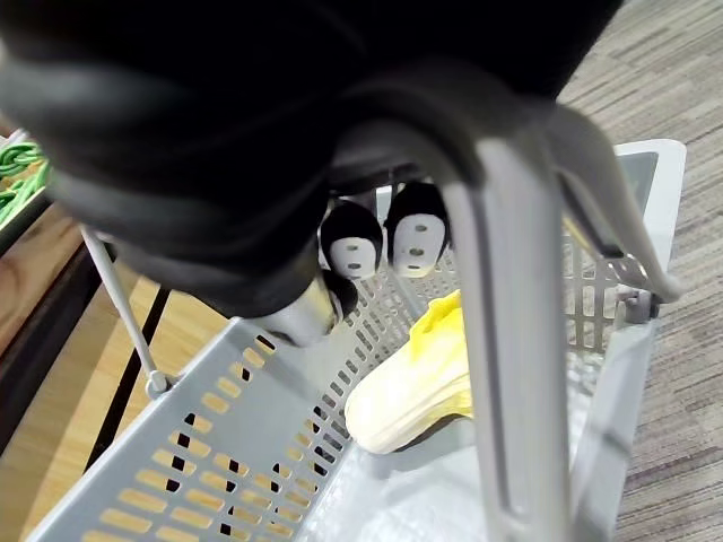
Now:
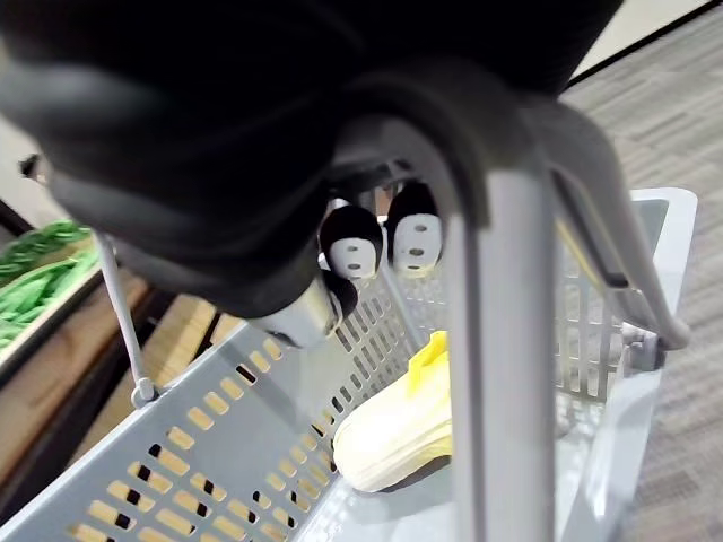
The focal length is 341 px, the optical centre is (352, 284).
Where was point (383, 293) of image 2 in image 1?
hidden
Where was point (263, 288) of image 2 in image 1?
on the gripper
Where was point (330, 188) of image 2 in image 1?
on the gripper
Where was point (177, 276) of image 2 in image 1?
on the gripper
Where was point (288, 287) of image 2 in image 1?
on the gripper
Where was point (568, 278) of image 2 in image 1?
hidden
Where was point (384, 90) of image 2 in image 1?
on the gripper
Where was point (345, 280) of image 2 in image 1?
on the gripper
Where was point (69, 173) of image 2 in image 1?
on the gripper
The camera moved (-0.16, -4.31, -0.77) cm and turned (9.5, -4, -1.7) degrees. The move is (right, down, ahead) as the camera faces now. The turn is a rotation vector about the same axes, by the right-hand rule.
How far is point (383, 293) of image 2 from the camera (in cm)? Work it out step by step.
In image 1: hidden, so can't triangulate
Estimated depth ≈ 36.0 cm
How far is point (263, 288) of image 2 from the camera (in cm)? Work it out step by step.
In image 1: it moves with the camera, so can't triangulate
Estimated depth ≈ 7.3 cm
